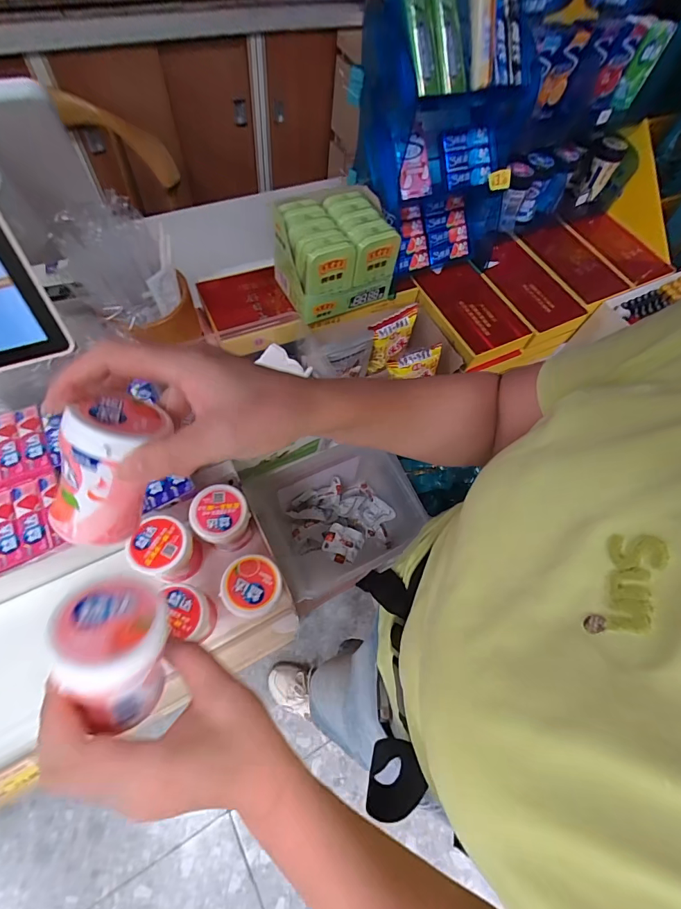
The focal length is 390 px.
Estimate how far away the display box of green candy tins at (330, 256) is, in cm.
48.6
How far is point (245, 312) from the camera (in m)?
0.485
